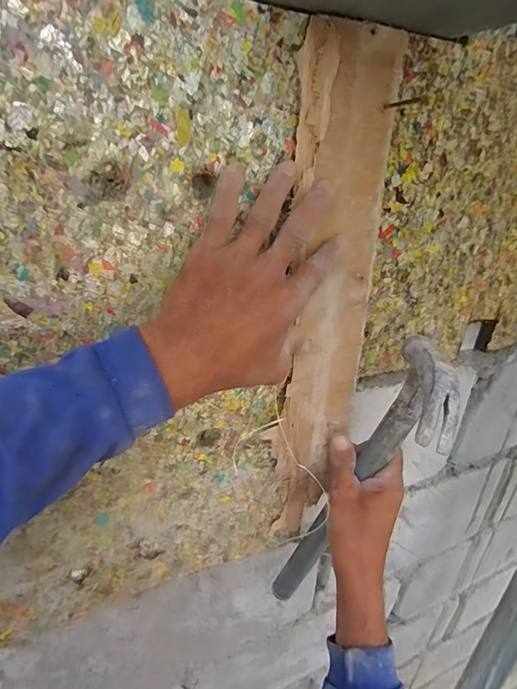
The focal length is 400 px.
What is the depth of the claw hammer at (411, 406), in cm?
41.1
